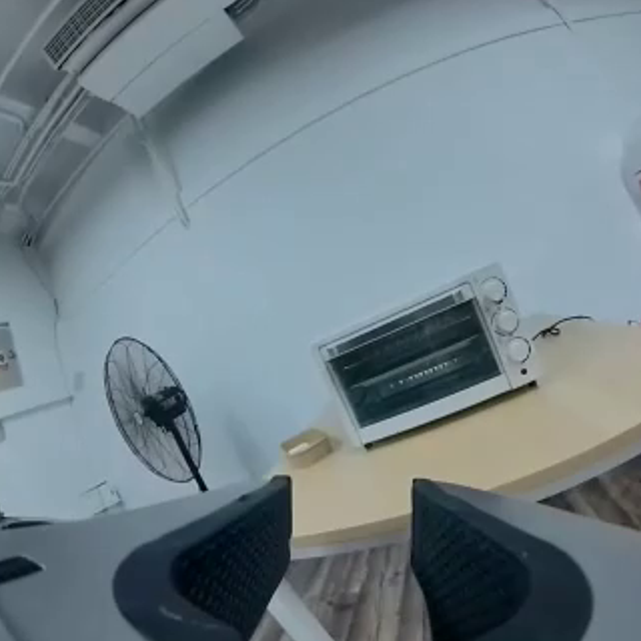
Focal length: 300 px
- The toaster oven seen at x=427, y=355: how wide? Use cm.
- 24.2 centimetres
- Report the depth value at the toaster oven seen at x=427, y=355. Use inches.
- 24.3 inches
